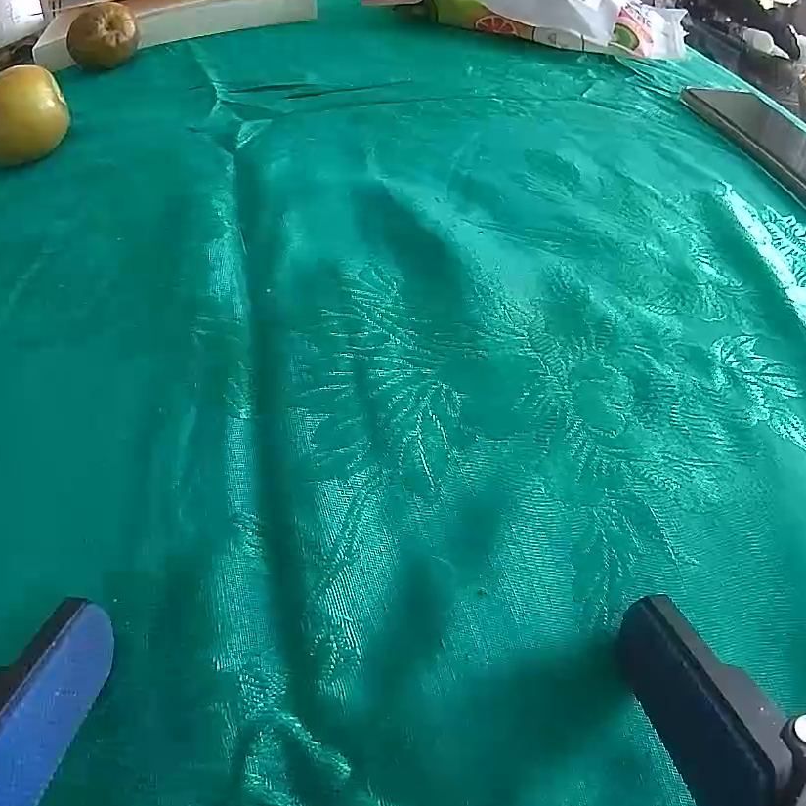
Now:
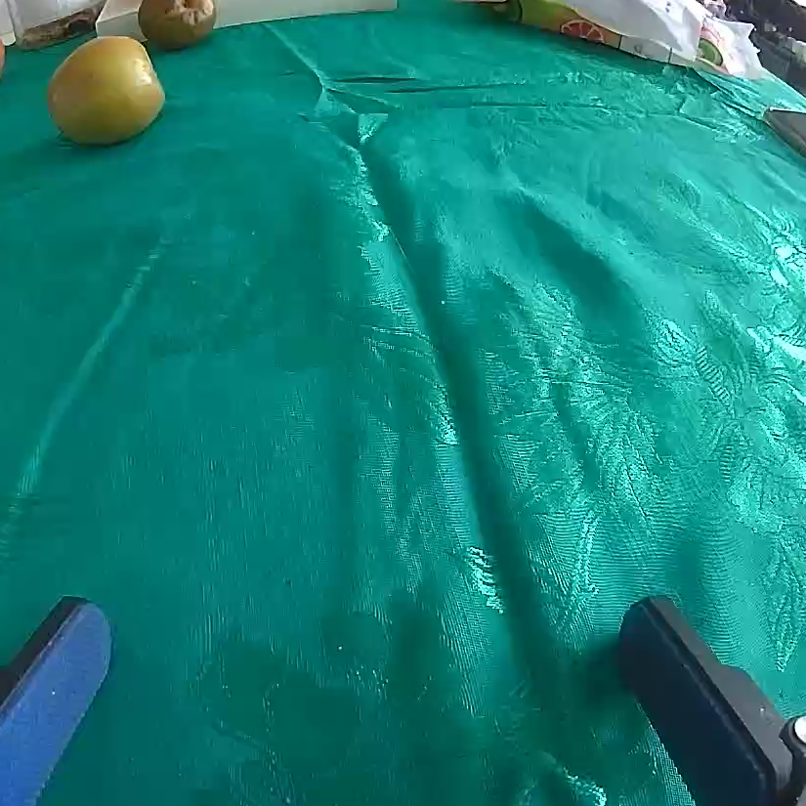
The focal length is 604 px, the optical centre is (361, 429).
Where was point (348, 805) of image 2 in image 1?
[107, 739]
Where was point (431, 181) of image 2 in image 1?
[293, 179]
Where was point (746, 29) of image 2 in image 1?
[678, 15]
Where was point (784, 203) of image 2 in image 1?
[684, 178]
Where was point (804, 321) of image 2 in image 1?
[679, 290]
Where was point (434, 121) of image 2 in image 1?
[315, 123]
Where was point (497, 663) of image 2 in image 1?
[253, 621]
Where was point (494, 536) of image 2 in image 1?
[269, 503]
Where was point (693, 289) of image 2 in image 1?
[545, 263]
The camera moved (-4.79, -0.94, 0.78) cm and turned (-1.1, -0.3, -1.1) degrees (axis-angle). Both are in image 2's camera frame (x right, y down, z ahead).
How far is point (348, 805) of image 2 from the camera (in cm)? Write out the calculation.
Same point in image 1: (107, 739)
Lens distortion: too large to triangulate
Depth by eye ≈ 9.3 cm
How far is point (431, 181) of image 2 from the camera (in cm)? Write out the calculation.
Same point in image 1: (293, 179)
Lens distortion: too large to triangulate
Depth by eye ≈ 20.3 cm
